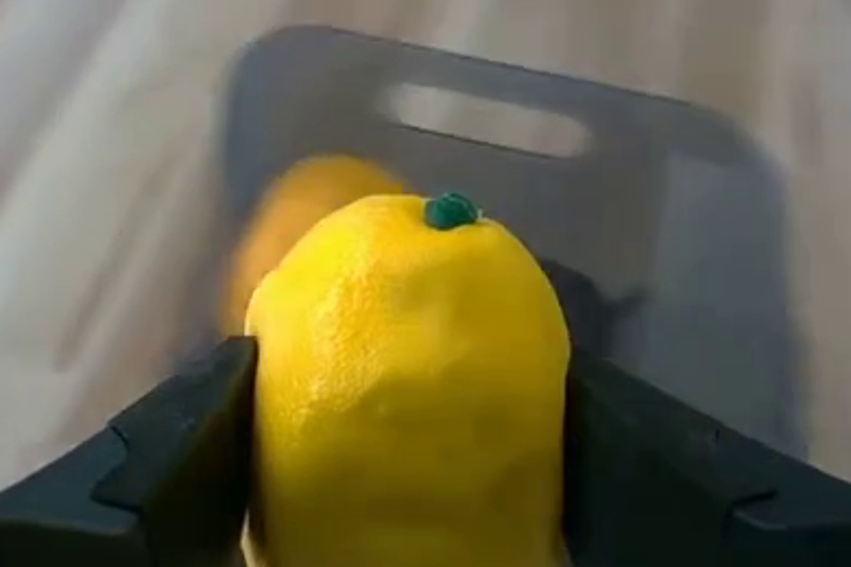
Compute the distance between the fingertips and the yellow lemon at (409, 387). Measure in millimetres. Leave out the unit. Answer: 26
